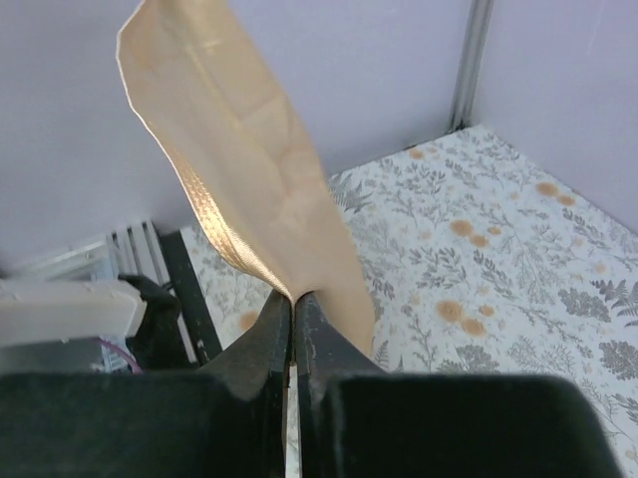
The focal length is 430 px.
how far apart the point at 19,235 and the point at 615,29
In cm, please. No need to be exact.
Roughly 101 cm

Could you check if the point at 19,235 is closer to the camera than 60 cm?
No

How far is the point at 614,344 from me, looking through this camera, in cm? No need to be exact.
Roughly 62 cm

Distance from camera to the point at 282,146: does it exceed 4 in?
Yes

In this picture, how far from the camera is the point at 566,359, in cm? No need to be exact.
Roughly 60 cm

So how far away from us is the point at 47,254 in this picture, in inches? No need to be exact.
Roughly 31 in

